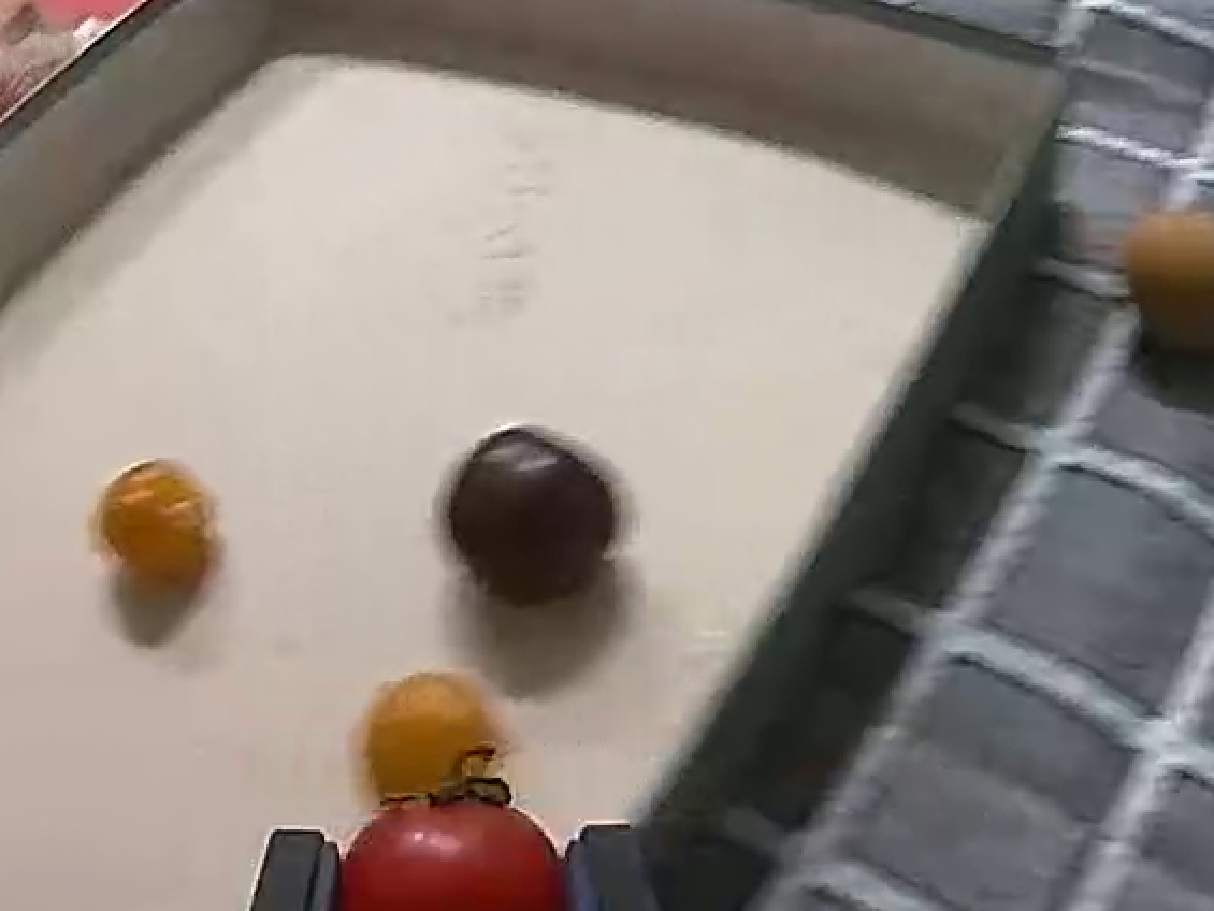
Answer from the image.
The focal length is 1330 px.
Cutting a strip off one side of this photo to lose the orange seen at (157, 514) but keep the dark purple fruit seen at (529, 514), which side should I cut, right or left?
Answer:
Left.
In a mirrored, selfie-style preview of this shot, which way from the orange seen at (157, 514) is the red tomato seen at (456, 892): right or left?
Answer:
Left.
